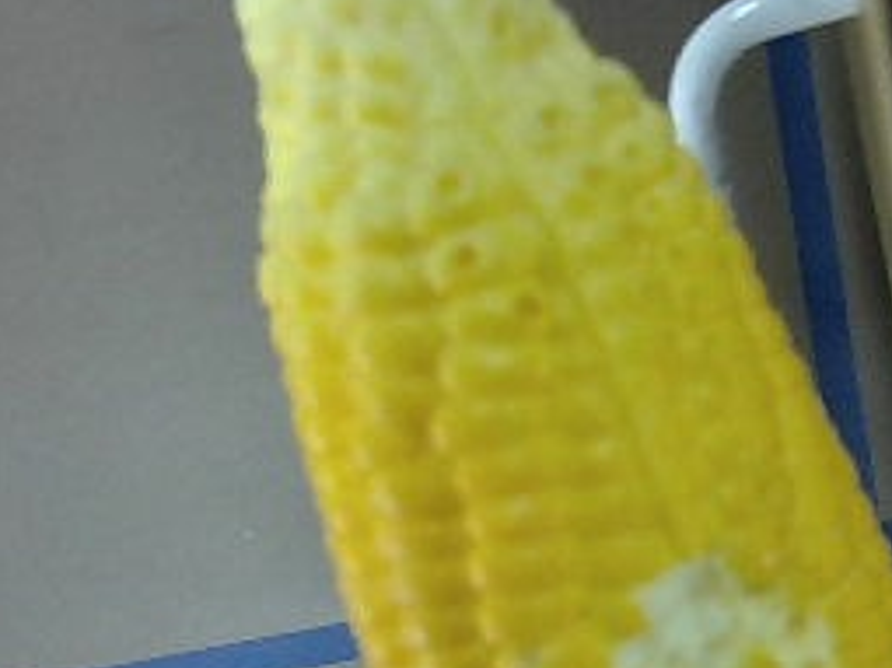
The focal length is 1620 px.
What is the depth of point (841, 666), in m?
0.125
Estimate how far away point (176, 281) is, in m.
0.398
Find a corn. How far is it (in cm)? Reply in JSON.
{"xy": [603, 648], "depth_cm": 11.9}
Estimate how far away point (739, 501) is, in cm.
12.3
